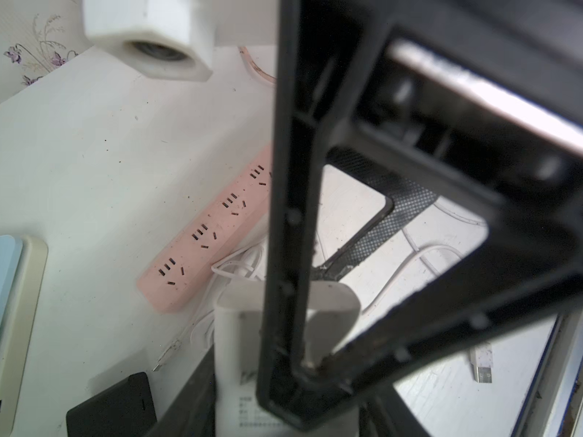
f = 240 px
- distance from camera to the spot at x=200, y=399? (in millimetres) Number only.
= 64
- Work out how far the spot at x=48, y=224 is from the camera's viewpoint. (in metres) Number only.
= 0.282
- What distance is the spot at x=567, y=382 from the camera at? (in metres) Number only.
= 0.214
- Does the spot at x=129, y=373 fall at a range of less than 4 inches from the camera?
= No
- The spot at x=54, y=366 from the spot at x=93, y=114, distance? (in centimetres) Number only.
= 29.9
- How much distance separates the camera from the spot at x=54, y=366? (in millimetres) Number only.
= 225
